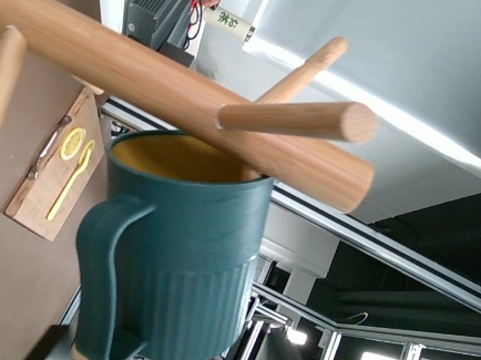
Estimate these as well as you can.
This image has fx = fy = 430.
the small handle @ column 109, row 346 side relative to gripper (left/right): left
